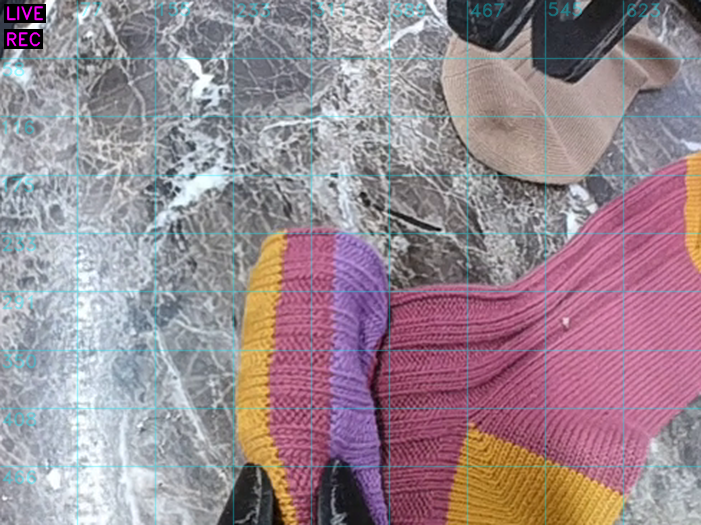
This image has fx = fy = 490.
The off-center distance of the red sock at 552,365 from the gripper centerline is 0.068 meters right.
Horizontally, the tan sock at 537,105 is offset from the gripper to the right.
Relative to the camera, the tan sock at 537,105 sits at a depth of 0.157 meters.
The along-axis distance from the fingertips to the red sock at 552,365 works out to 0.028 meters.
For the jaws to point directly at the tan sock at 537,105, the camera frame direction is up.
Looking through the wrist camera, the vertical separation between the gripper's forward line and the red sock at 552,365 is 0.006 meters up.
